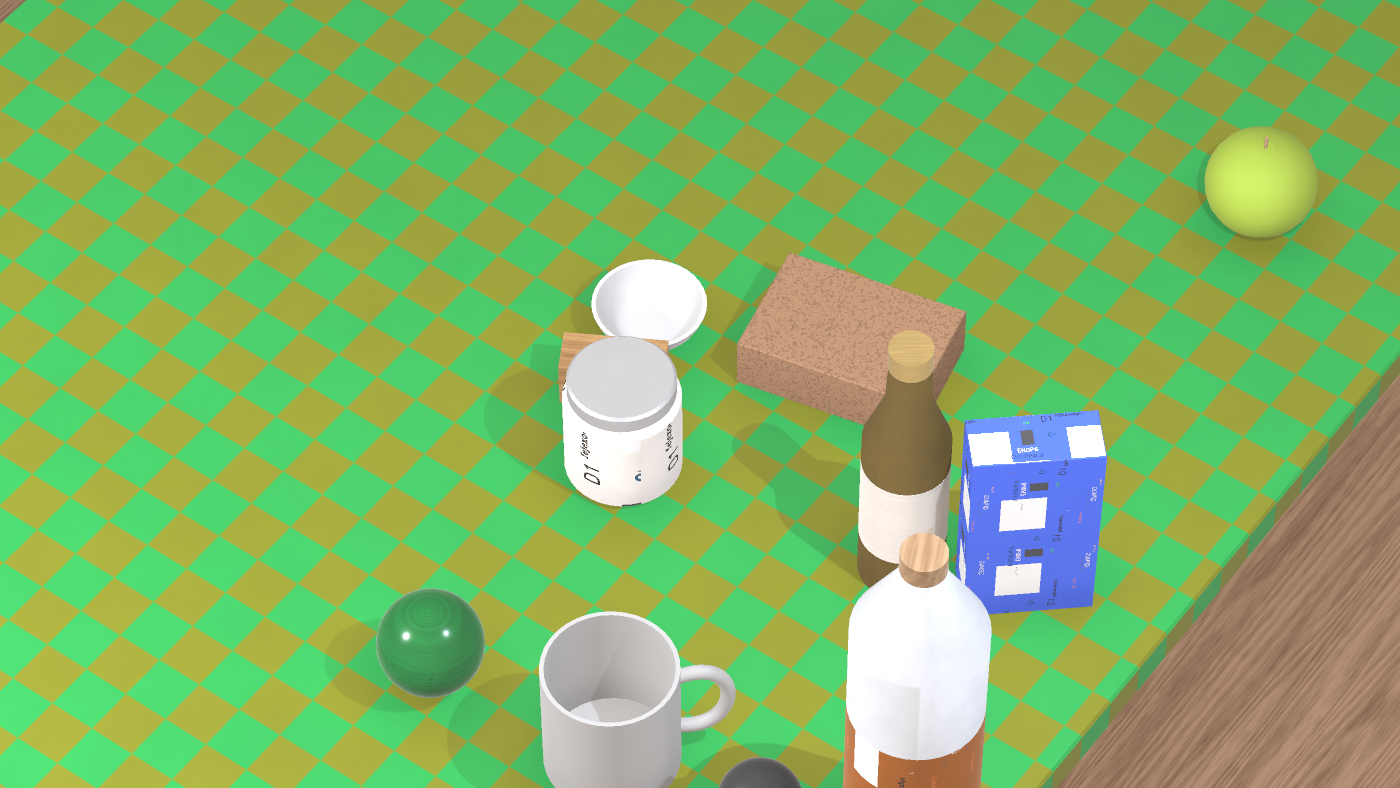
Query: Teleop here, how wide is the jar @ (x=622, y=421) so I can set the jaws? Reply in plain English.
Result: I'd estimate 8 centimetres.
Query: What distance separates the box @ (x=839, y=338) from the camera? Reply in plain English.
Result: I'd say 340 centimetres.
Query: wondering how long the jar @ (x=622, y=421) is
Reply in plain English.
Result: 12 centimetres.
